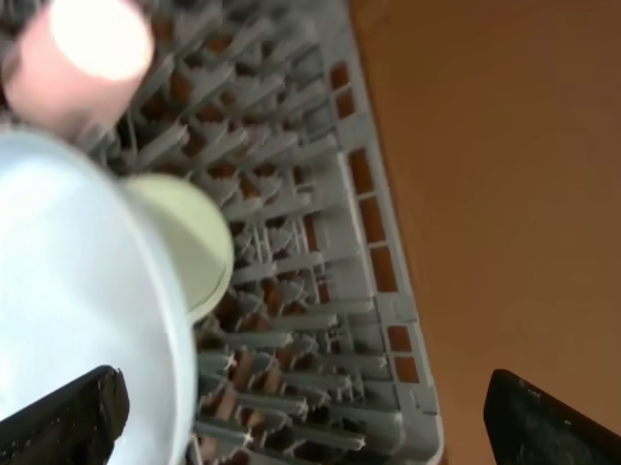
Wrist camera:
Looking through the camera, the surface at x=194, y=139 is about 38.2 cm away.
Between the surface at x=459, y=160 and the surface at x=263, y=304, the greater distance from the camera belongs to the surface at x=459, y=160.
A string stretched from the surface at x=124, y=160 to the surface at x=562, y=399 would measure 53.3 cm.
Ranking the surface at x=128, y=162 and the surface at x=300, y=39 by depth, the farther comes out as the surface at x=300, y=39.
The camera sees the surface at x=124, y=160 at a depth of 33.2 cm.
The distance of the surface at x=300, y=39 from the surface at x=128, y=162 is about 23.5 cm.
The distance between the lens and the surface at x=562, y=399 is 49.5 cm.
